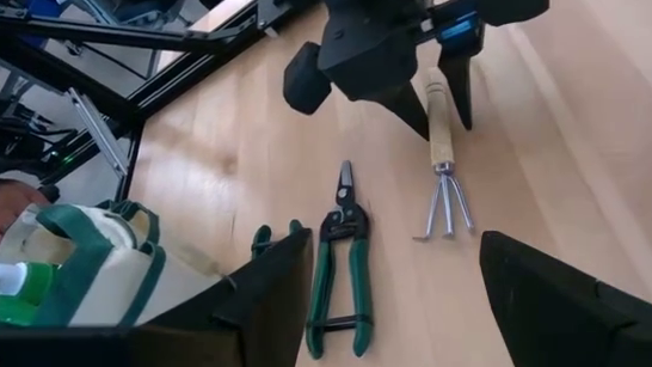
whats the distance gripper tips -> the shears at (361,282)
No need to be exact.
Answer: 0.19 m.
